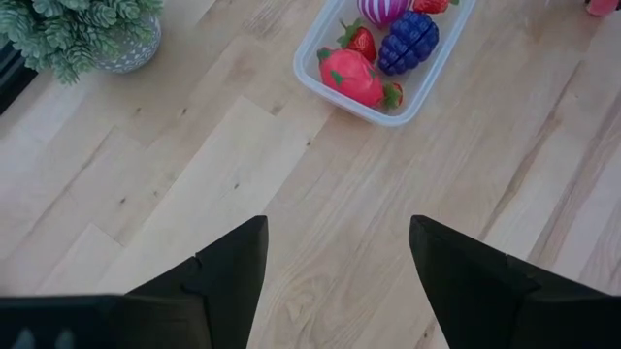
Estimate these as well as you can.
Would you need to slide right to line up with the red strawberry at column 356, row 40?

Yes.

Would you need to slide right to line up with the produce at column 410, row 42?

Yes.

Should the gripper go up or down in the onboard camera view so it's aimed squarely at the produce at column 410, row 42?

Up.

Going 20 inches along the direction the fingers point: short of the produce at column 410, row 42 still?

No.

